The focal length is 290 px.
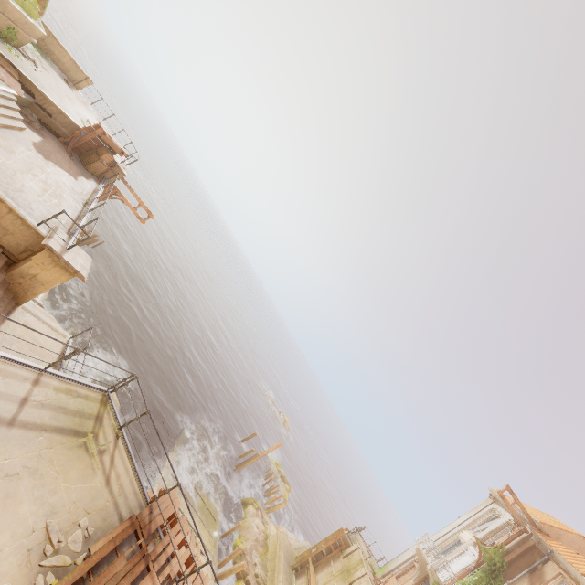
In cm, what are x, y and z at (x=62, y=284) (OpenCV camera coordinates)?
(-1786, -60, 2272)

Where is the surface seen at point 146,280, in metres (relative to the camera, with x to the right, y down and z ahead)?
(-19.74, -1.67, 39.59)

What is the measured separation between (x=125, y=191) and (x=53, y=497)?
59.1m

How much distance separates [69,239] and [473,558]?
1303 inches

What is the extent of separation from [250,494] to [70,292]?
28.3 meters

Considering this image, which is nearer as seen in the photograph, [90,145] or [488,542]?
[90,145]

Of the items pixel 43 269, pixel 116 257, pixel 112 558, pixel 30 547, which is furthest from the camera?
pixel 116 257

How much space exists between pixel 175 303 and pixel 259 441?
83.6 ft

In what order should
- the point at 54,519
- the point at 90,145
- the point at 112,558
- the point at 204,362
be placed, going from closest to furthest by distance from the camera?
the point at 54,519
the point at 112,558
the point at 90,145
the point at 204,362

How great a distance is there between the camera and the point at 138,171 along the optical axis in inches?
2975

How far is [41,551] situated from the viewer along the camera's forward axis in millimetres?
5242

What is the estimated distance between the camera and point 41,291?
9859 millimetres

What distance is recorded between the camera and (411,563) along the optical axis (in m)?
25.2

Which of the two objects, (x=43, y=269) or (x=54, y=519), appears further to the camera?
(x=43, y=269)

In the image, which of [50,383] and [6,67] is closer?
[50,383]

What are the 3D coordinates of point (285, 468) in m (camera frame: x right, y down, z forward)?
(-1.23, 31.47, 52.31)

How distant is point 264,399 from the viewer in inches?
2584

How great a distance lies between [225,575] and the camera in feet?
62.2

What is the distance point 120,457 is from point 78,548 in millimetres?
2392

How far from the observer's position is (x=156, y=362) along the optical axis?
97.9 feet

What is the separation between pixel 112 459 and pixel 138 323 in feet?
84.2

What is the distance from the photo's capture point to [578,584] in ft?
57.8

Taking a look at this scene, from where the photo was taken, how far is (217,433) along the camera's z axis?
33.8 metres
